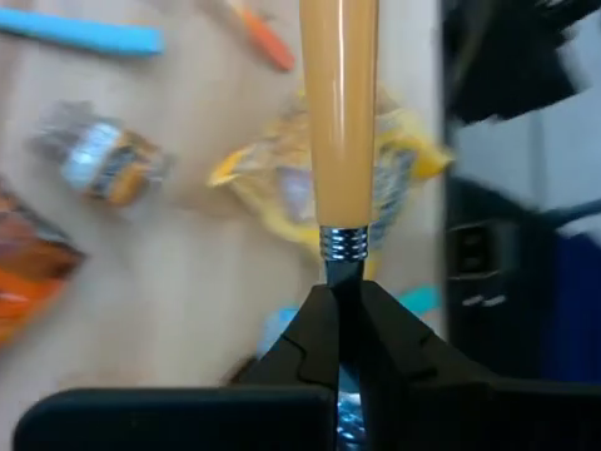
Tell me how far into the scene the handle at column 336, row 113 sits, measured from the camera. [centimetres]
Around 8.5 cm.
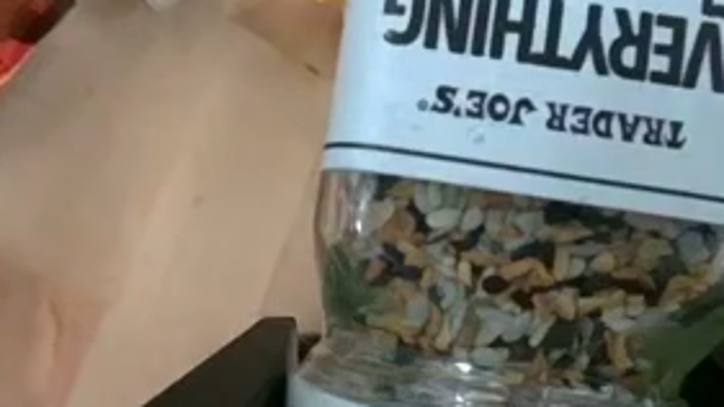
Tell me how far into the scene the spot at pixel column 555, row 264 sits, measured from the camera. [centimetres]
Around 7.4 cm.
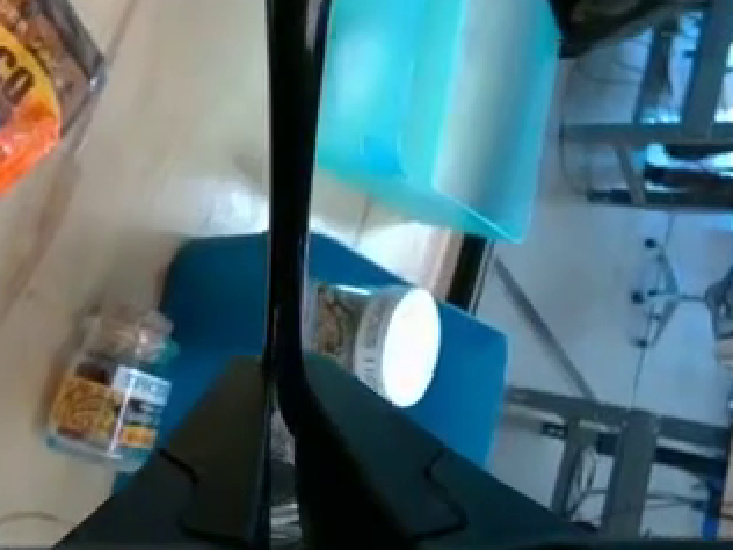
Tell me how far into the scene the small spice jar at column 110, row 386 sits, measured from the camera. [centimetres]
Around 26.1 cm.
